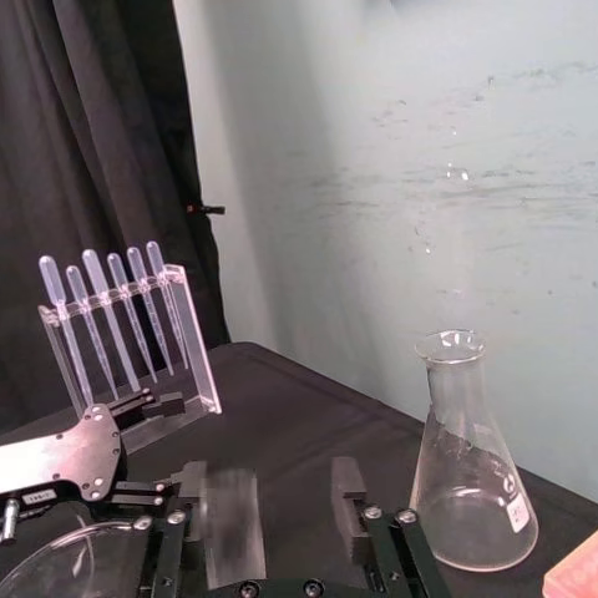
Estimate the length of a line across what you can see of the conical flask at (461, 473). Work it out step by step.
True size ≈ 15.9 cm
Endpoints: (421, 340), (491, 570)
Apparent size = √((491 − 421)² + (570 − 340)²) = 240 px
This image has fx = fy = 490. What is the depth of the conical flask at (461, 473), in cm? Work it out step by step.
Depth = focal length × true size / apparent size = 490 × 15.9 / 240 = 32.5 cm
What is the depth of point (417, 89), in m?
0.687
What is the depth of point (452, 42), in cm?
61.8
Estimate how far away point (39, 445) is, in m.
0.358
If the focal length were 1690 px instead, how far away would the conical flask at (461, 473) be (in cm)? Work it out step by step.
Depth = focal length × true size / apparent size = 1690 × 15.9 / 240 = 112.0 cm
